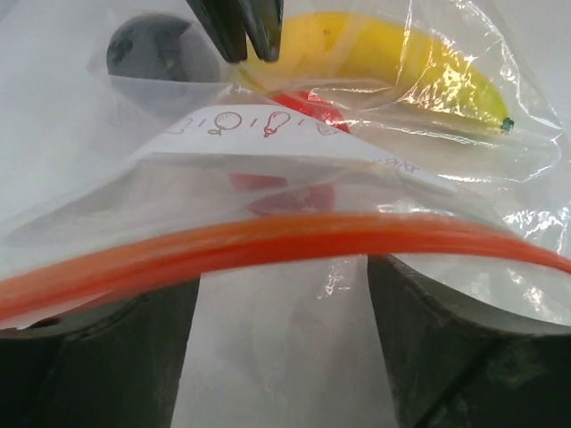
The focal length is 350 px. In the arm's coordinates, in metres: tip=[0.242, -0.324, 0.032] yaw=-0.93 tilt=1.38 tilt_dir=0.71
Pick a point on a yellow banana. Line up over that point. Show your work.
Yellow banana: at (326, 45)
Going straight down, the gripper lands at: (296, 271)
Error right in the image: about 0.028 m
Error up in the image: about 0.115 m
Image right, in the arm's axes = (cos(yaw), sin(yaw)) = (cos(-0.93), sin(-0.93)) = (0.598, -0.802)
Image up, in the arm's axes = (-sin(yaw), cos(yaw)) = (0.802, 0.598)
Move = error right * image right + error up * image up = 0.028 * (0.598, -0.802) + 0.115 * (0.802, 0.598) = (0.109, 0.046) m
New position = tip + move = (0.242, -0.324) + (0.109, 0.046) = (0.351, -0.278) m
Distance to move = sqrt(0.109^2 + 0.046^2) = 0.118 m
Lined up before the move (within 0.02 m)? 0.118 >= 0.02, so no
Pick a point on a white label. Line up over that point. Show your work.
White label: at (233, 129)
Going straight down, the gripper lands at: (296, 271)
Error right in the image: about 0.005 m (measured in the arm's xy plane; from this camera angle, the point appears left of the landing spot)
Error up in the image: about 0.021 m
Image right, in the arm's axes = (cos(yaw), sin(yaw)) = (cos(-0.93), sin(-0.93)) = (0.598, -0.802)
Image up, in the arm's axes = (-sin(yaw), cos(yaw)) = (0.802, 0.598)
Move = error right * image right + error up * image up = 0.005 * (0.598, -0.802) + 0.021 * (0.802, 0.598) = (0.020, 0.009) m
New position = tip + move = (0.242, -0.324) + (0.020, 0.009) = (0.262, -0.315) m
Distance to move = sqrt(0.020^2 + 0.009^2) = 0.022 m
Lined up before the move (within 0.02 m)? 0.022 >= 0.02, so no
